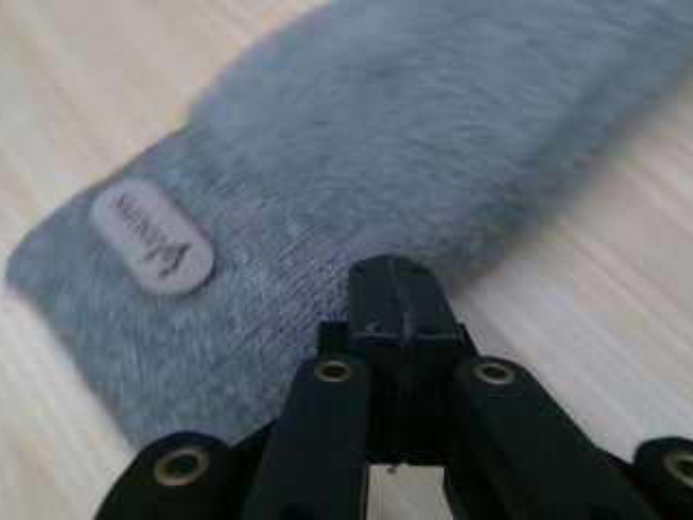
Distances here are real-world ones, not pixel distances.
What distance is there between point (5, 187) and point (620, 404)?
19.9 centimetres

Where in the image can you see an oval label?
[152,237]

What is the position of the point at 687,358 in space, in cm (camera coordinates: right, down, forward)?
(9.3, 2.7, 12.9)

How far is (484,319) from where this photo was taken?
0.441 feet

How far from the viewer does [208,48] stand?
0.551 feet

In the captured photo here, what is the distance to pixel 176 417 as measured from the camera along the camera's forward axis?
105 mm

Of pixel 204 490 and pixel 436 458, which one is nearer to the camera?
pixel 204 490

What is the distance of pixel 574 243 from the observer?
5.54 inches

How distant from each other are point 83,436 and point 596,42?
0.636ft

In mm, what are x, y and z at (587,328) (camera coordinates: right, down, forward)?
(68, 19, 133)

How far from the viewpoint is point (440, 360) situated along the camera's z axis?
0.253ft

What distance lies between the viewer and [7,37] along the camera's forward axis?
0.571 feet

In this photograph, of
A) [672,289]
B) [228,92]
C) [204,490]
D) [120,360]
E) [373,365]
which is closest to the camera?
[204,490]

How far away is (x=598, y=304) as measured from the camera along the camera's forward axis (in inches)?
5.30

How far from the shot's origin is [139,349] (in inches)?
4.51

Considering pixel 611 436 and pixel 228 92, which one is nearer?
pixel 611 436

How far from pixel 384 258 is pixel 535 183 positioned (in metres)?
0.05

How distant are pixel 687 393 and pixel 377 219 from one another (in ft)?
0.31
